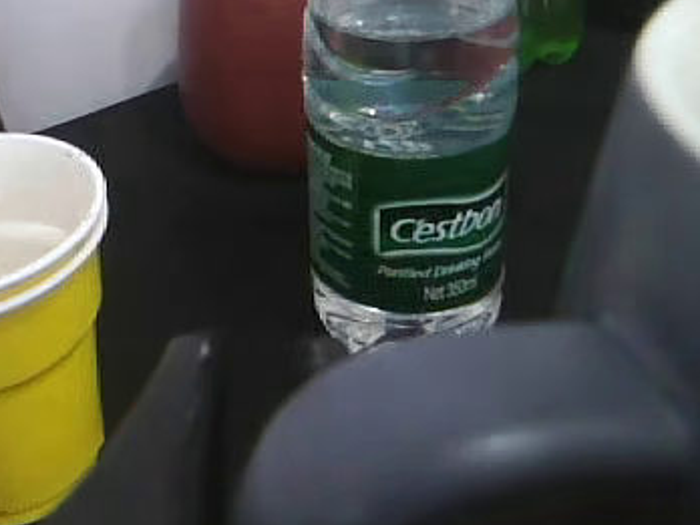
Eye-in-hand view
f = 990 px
Q1. What's the camera depth reading for the spot at pixel (495, 286)? (Unit: centimetres) Roughly is fine. Say it as you would aloud.
A1. thirty centimetres

Q2. Which would the camera see as farther away: the spot at pixel (127, 363) or the spot at pixel (135, 71)?
A2. the spot at pixel (135, 71)

Q3. what depth is the spot at pixel (69, 89) at
(Unit: centimetres) Roughly is fine. Say it as you would aloud.
A3. forty-two centimetres

